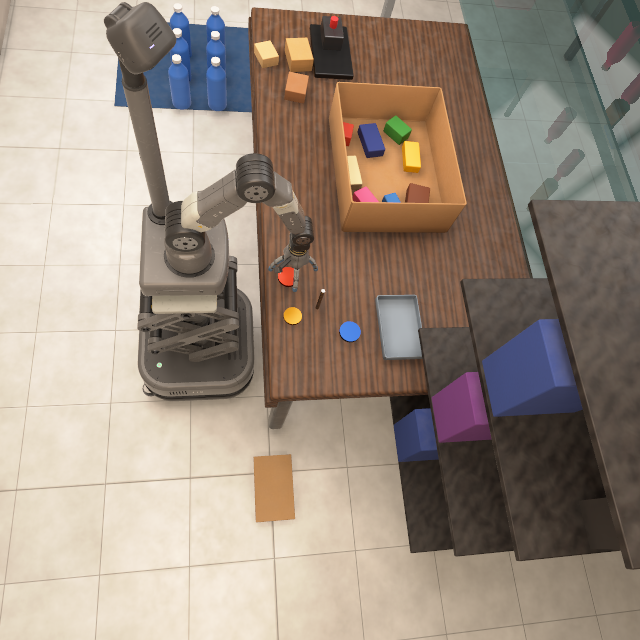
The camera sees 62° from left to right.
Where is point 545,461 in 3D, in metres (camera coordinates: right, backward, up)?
(0.518, -1.216, -0.325)

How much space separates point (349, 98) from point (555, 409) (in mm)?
1381

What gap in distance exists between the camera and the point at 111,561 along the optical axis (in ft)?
6.619

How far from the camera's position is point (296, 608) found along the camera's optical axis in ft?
6.723

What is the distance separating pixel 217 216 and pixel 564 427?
98.6 centimetres

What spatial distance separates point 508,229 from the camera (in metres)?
1.994

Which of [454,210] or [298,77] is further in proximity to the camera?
[298,77]

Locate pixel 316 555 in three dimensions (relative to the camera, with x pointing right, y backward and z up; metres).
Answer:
(-0.014, -2.131, -0.947)

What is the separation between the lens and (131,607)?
1970 millimetres

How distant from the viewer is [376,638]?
2050mm

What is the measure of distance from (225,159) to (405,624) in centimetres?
232.2

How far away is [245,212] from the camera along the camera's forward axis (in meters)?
2.693

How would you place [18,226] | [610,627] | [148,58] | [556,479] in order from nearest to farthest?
[148,58] → [556,479] → [610,627] → [18,226]

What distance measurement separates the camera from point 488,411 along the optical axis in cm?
124.7

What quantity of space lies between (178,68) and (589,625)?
313.9 cm

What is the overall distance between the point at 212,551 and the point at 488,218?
1673 millimetres

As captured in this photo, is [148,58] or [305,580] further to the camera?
[305,580]

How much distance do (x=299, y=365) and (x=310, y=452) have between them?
29.49 inches

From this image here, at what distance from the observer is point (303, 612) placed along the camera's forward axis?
6.717ft

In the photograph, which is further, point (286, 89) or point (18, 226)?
point (18, 226)

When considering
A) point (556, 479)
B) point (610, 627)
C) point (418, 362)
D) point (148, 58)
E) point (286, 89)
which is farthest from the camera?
point (610, 627)

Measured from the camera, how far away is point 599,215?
106.2 centimetres

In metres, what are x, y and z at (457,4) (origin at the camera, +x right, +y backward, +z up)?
(0.922, -3.554, 2.116)
